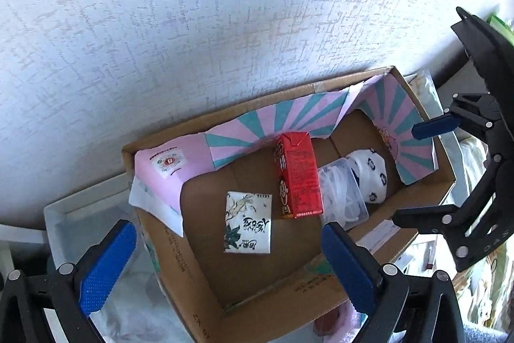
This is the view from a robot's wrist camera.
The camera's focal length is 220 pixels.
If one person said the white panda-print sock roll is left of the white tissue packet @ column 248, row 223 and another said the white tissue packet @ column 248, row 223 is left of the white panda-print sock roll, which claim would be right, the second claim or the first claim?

the second claim

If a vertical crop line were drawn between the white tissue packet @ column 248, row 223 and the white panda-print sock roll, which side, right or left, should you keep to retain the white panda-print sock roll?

right

